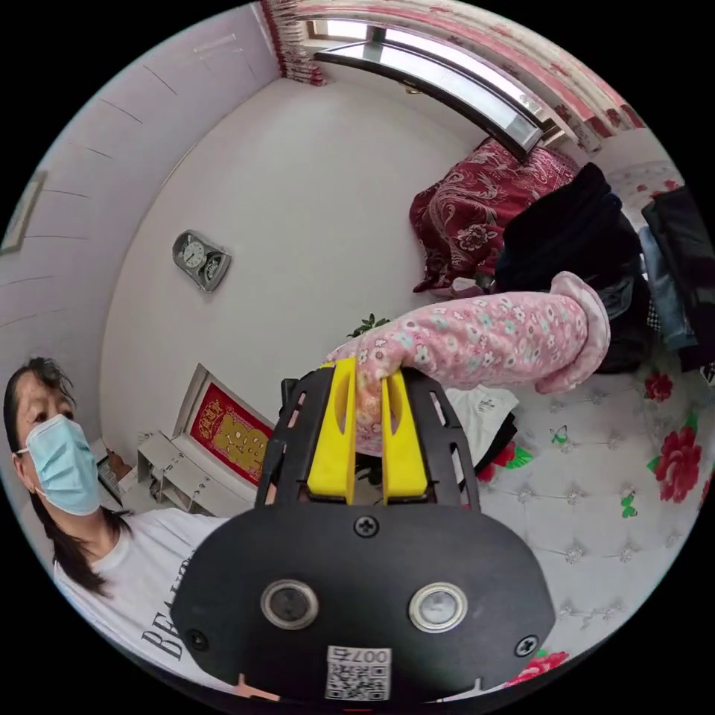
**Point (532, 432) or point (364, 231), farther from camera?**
Point (364, 231).

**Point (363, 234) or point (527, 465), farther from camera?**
Point (363, 234).

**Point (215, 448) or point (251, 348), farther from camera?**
Point (215, 448).

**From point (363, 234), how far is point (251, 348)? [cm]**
93.6 cm.

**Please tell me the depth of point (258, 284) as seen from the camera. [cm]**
108.5 cm.

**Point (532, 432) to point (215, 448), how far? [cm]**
202.0 cm.

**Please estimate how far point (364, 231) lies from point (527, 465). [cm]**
123.1 cm.

